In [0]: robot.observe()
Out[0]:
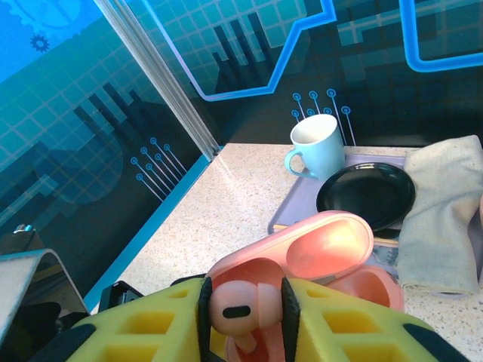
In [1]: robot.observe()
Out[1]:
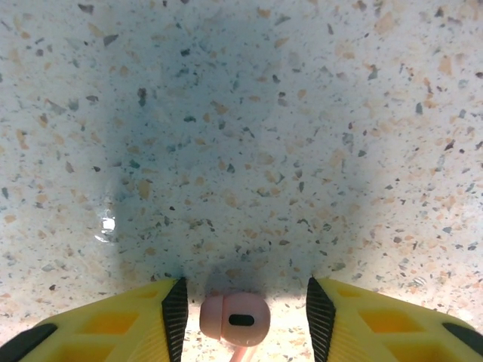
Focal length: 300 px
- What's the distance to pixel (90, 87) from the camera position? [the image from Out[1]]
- 7.1 cm
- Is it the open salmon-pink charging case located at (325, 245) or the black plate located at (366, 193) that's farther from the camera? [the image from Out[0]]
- the black plate
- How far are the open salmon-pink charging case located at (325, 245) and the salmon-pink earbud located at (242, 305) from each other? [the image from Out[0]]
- 3.6 cm
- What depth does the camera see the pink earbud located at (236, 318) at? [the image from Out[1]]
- 8.9 cm
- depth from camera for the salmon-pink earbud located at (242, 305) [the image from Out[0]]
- 7.9 cm
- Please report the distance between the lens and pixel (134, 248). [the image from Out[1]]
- 8.7 cm
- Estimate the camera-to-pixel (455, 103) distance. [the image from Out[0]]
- 44.0 cm
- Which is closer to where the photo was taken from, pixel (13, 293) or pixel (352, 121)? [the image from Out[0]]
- pixel (13, 293)
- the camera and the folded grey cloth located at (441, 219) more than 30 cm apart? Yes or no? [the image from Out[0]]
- yes
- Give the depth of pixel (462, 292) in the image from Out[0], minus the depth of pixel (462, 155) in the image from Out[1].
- 22.9 cm
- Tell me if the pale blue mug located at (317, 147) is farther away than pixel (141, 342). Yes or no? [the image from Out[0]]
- yes
